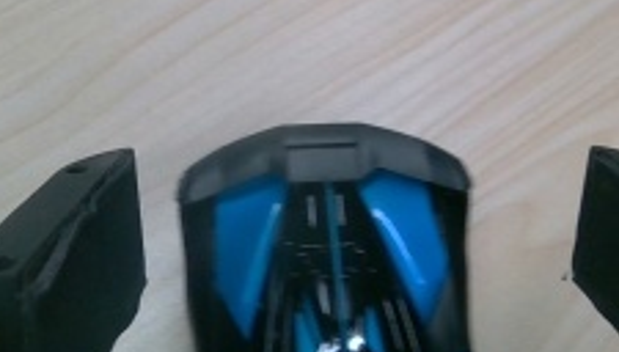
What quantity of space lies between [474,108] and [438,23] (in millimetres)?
32

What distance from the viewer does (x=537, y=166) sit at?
0.605 feet

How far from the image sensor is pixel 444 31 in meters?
0.20

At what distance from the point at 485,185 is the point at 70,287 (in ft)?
0.45

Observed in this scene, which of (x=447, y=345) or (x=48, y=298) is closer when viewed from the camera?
(x=48, y=298)

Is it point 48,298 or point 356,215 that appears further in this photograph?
point 356,215

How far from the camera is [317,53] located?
0.19 metres

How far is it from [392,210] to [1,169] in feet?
0.35

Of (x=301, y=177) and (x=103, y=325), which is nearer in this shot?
(x=103, y=325)

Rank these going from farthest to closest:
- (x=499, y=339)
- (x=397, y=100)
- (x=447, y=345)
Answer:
(x=397, y=100) > (x=499, y=339) > (x=447, y=345)

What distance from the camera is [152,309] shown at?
15.7cm

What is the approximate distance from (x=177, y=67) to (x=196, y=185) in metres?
0.05

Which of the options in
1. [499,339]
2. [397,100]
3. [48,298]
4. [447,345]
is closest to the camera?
[48,298]

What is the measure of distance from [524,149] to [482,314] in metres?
0.05

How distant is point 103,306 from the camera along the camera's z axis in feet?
0.26

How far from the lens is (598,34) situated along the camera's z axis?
20.4cm

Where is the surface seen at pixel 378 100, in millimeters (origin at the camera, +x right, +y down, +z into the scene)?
(21, -24, 185)

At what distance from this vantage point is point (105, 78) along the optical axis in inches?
6.93

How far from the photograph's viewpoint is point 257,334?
0.436 ft

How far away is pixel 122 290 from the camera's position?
0.282 ft

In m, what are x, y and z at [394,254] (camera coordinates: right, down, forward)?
(0.019, 0.018, 0.136)

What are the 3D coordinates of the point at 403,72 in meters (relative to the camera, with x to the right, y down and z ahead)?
(0.030, -0.033, 0.189)

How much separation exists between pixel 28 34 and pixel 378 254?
0.12 meters
